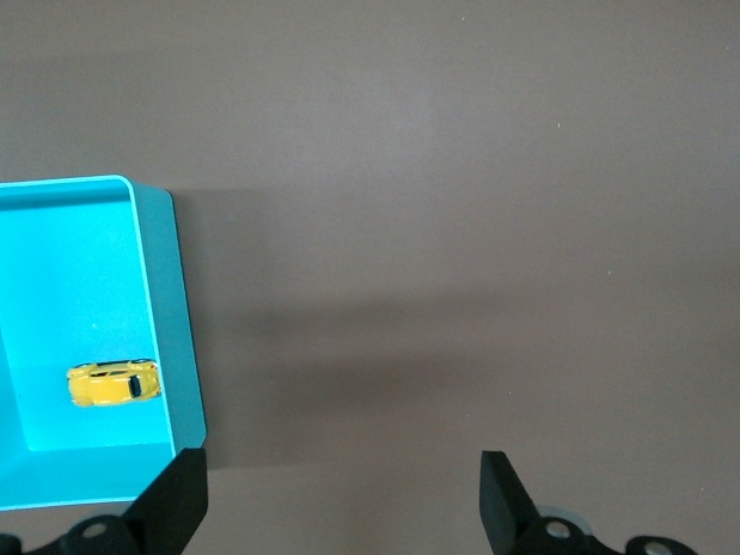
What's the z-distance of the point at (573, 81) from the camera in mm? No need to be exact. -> 487 mm.
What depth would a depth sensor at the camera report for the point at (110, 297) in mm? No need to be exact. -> 534 mm.
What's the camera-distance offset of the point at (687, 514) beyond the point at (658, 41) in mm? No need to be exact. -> 100 mm.
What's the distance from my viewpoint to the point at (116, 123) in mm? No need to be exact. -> 500 mm.
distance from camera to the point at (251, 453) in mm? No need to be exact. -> 568 mm.
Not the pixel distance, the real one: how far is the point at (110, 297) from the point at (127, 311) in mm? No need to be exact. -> 25 mm.
